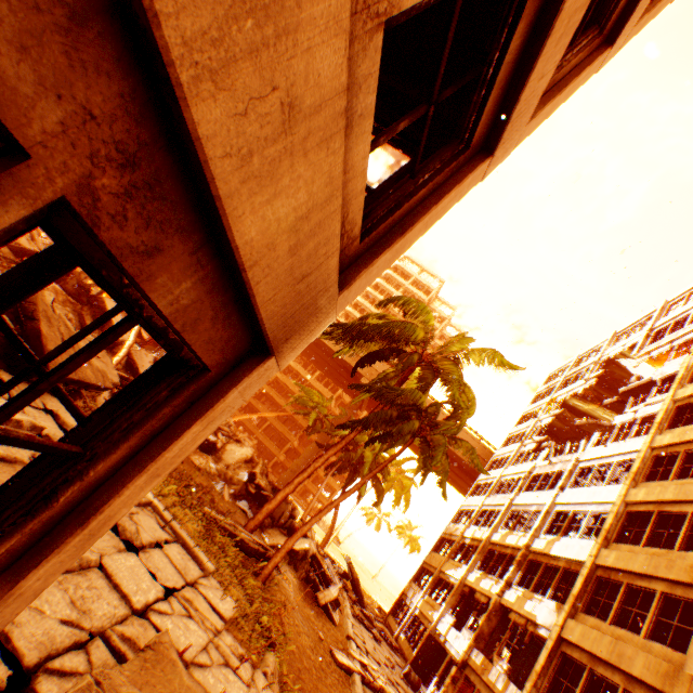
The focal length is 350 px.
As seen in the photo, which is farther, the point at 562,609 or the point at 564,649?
the point at 562,609

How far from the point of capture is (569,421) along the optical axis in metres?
28.4

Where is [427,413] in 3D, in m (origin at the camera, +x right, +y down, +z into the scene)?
(2.81, 2.32, 12.09)

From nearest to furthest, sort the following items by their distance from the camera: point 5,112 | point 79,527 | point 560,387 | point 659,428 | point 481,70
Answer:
1. point 5,112
2. point 79,527
3. point 481,70
4. point 659,428
5. point 560,387

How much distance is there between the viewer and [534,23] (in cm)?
258

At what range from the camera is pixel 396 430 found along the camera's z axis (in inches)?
420

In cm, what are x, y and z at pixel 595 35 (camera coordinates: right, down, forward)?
(305, -381, 425)

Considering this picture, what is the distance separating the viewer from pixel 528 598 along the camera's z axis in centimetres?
1571

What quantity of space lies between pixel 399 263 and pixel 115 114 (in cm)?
7193

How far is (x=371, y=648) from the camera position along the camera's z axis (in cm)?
1670

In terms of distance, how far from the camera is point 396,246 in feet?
9.91

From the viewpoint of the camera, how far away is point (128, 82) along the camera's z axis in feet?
3.01

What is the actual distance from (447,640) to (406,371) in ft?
51.7

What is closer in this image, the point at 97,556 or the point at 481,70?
the point at 481,70

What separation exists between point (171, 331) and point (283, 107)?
1.16 metres

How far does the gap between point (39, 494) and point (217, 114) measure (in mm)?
2054

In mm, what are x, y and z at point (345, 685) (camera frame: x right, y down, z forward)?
(-16, 10141, 10352)

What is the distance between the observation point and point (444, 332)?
247 feet

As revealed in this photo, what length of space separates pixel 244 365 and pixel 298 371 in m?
57.6

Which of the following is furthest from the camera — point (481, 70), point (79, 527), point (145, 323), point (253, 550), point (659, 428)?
point (659, 428)

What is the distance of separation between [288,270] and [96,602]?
4.34 meters

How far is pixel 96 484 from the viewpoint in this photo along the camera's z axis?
2.02 meters

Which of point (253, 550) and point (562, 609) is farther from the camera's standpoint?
point (562, 609)
